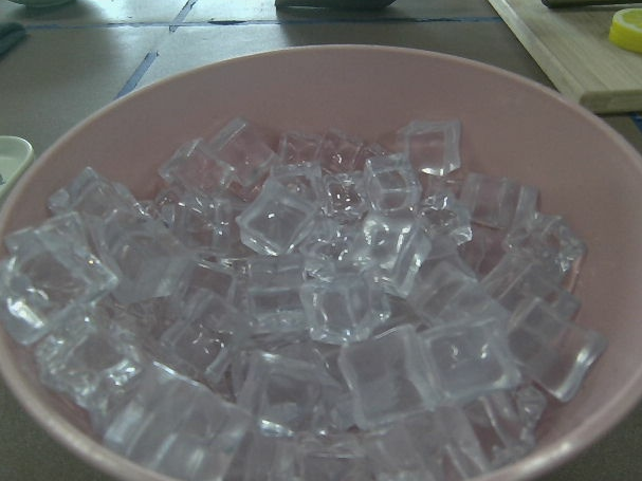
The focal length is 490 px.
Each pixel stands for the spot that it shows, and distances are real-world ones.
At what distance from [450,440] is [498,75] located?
5.85 inches

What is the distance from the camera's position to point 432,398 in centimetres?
13.4

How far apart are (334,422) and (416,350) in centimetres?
3.1

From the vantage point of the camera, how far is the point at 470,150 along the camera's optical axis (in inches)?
8.58

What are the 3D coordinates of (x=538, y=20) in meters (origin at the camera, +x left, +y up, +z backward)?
(-0.198, 0.200, -0.447)

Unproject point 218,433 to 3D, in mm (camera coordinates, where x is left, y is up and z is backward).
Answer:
(25, -48, -121)

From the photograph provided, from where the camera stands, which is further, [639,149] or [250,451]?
[639,149]

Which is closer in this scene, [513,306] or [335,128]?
[513,306]

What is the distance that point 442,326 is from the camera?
0.148 metres

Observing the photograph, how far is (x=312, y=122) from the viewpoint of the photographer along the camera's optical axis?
23.8 centimetres

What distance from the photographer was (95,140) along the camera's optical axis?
201 millimetres

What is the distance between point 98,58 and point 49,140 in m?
0.144

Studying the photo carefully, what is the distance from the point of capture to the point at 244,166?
0.756 ft

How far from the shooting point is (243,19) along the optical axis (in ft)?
1.727

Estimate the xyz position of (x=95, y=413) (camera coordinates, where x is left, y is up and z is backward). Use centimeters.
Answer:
(5.3, -4.1, -11.6)

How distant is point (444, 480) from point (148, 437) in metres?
0.071

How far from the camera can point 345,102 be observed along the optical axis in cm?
23.1

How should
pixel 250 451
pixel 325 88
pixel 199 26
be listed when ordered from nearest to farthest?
pixel 250 451 → pixel 325 88 → pixel 199 26

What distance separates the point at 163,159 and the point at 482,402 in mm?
170

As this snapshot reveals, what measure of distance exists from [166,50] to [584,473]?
1.546 feet

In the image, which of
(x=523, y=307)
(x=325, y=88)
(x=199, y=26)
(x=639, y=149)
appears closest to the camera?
(x=523, y=307)

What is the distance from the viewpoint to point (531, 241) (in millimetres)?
179

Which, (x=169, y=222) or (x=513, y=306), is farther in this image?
(x=169, y=222)
